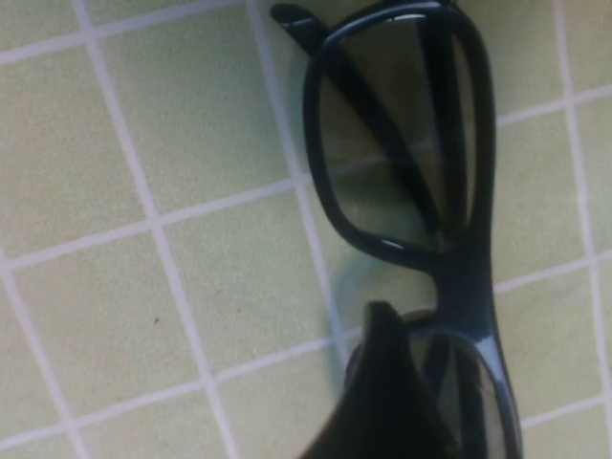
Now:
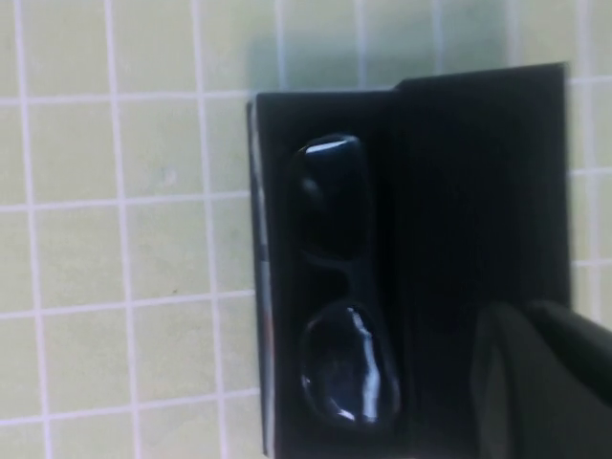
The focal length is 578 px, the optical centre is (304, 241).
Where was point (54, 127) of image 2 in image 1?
out of view
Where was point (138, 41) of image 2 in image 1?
out of view
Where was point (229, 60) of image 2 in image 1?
out of view
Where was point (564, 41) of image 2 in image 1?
out of view
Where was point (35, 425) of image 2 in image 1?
out of view
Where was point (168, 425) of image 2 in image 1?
out of view
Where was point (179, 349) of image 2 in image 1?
out of view
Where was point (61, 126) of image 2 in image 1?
out of view
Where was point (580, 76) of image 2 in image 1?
out of view
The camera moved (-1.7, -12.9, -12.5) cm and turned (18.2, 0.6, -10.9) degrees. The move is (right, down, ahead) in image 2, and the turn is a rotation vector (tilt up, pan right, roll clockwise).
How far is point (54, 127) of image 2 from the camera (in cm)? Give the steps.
In image 1: out of view, so can't triangulate
Depth ~ 28.1 cm
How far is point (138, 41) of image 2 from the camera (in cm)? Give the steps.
In image 1: out of view, so can't triangulate
Depth ~ 28.6 cm
